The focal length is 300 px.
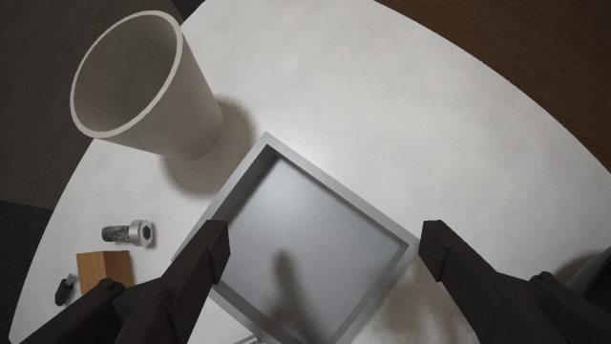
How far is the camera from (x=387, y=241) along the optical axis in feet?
0.576

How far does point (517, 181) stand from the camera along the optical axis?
177 mm

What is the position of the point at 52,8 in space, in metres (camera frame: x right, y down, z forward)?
(-0.397, -0.257, 0.300)

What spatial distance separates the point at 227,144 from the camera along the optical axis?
0.202 metres

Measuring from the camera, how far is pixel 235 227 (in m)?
0.186

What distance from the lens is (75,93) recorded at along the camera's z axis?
125mm

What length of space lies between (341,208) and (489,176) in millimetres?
106

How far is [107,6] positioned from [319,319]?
0.571m

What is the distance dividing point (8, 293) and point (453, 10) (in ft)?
6.877

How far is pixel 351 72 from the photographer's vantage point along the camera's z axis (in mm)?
205

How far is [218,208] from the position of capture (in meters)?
0.167

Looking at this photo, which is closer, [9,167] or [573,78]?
[9,167]

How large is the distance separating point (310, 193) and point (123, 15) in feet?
1.717

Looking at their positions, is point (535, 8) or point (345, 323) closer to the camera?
point (345, 323)

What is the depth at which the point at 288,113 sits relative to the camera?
0.664 feet

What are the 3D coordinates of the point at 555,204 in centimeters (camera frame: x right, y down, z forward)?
(18.7, 2.4, 17.0)
